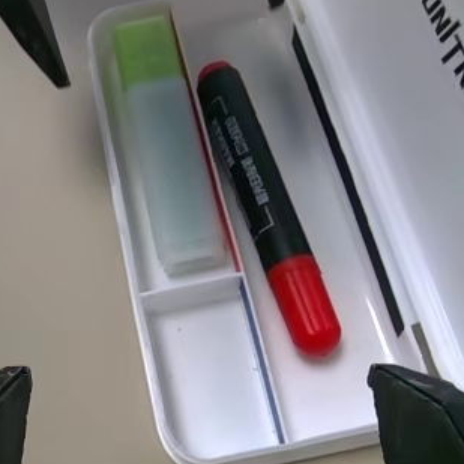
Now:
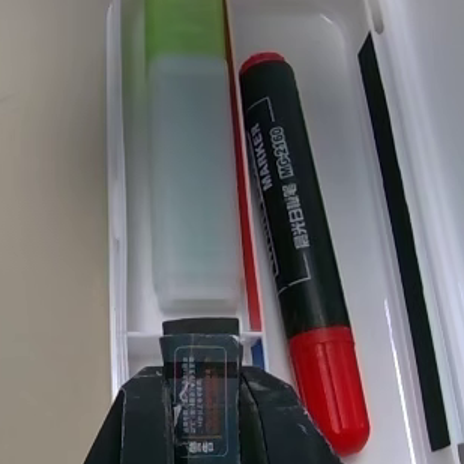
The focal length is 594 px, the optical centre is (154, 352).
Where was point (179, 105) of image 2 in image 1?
[153, 119]
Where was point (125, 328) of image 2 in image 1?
[139, 291]
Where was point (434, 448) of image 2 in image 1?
[398, 333]
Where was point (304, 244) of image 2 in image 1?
[264, 199]
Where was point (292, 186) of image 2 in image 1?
[248, 159]
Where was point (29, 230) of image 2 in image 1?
[59, 237]
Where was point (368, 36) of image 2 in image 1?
[294, 27]
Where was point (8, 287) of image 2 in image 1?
[51, 281]
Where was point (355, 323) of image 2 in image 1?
[319, 251]
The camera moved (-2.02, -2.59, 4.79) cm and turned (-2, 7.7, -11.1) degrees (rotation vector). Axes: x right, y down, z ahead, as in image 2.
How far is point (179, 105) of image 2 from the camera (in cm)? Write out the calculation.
In image 1: (153, 119)
Lens distortion: small
With the camera's turn undone = (153, 119) rotated by (2, -7.7, 11.1) degrees = (121, 90)
Disparity in x = 121 − 179 = -58 px
Pixels from centre = 121 − 154 = -33 px
Depth = (focal length × move right − pixels from centre × move ahead) / disparity = (594 × (-2.02) − (-33) × 4.79) / (-58) = (-1199.88 − (-158.07)) / (-58) = -1041.81 / (-58) = 18.0 cm
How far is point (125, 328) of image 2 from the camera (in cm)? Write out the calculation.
In image 1: (139, 291)
Lens distortion: small
With the camera's turn undone = (139, 291) rotated by (2, -7.7, 11.1) degrees = (73, 260)
Disparity in y = 260 − 328 = -68 px
Pixels from centre = 260 − 352 = -92 px
Depth = (focal length × move down − pixels from centre × move ahead) / disparity = (594 × (-2.59) − (-92) × 4.79) / (-68) = (-1538.46 − (-440.68)) / (-68) = -1097.78 / (-68) = 16.1 cm
